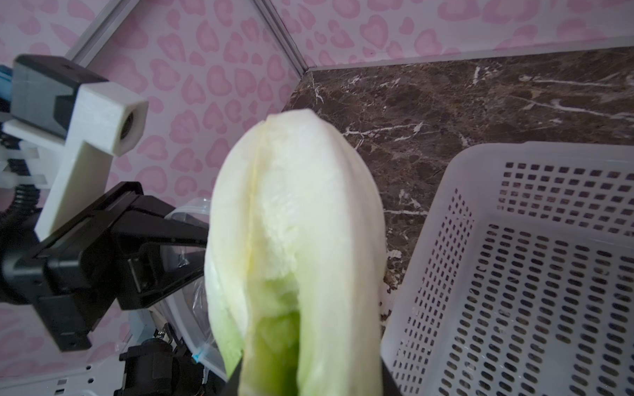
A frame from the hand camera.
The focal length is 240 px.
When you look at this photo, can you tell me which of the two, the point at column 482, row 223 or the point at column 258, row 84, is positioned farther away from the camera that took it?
point at column 258, row 84
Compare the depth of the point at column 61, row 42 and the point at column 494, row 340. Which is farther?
point at column 61, row 42
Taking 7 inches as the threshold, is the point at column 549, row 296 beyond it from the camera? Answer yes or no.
Yes.
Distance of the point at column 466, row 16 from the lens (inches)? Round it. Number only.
18
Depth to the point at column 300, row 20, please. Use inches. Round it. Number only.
25
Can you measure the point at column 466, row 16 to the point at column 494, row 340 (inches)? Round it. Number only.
20
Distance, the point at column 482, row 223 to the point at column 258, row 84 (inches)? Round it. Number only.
26
